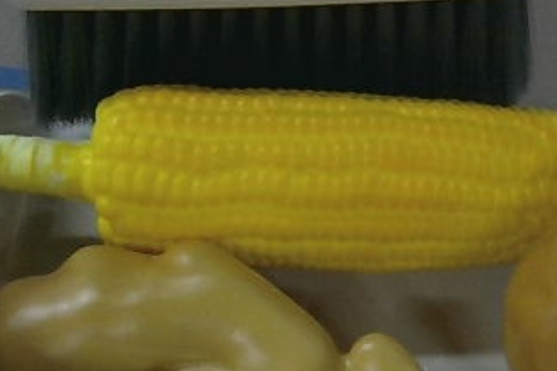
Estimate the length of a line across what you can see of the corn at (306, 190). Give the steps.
Physical size ≈ 4.4 cm
Opposite edges: (303, 265), (311, 93)
Size in the image = √((311 − 303)² + (265 − 93)²) = 172 px
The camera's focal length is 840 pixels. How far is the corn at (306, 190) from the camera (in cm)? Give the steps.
Depth = focal length × physical size / size in the image = 840 × 4.4 / 172 = 21.5 cm
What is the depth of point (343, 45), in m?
0.229
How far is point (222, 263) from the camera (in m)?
0.200
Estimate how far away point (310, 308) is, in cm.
24.1
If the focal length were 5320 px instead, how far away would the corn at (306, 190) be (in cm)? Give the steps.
Depth = focal length × physical size / size in the image = 5320 × 4.4 / 172 = 136.1 cm
